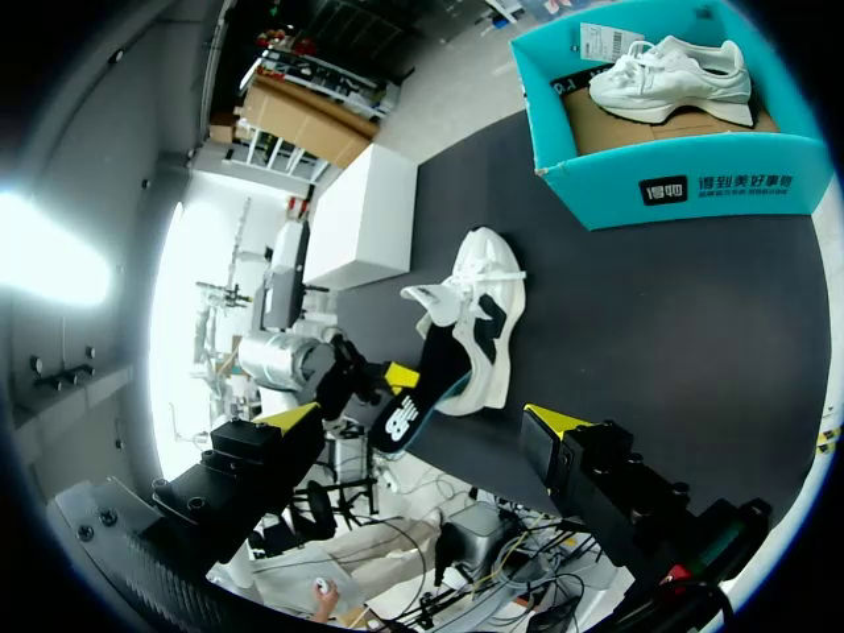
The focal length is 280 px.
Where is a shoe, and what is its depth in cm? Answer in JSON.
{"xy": [479, 300], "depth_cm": 37.9}
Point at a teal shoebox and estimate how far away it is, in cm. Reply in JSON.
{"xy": [611, 178], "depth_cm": 20.3}
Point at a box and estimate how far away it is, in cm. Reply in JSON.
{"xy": [271, 108], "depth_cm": 226.7}
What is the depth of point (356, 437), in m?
1.901
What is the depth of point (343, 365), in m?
0.378
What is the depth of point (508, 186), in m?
0.444
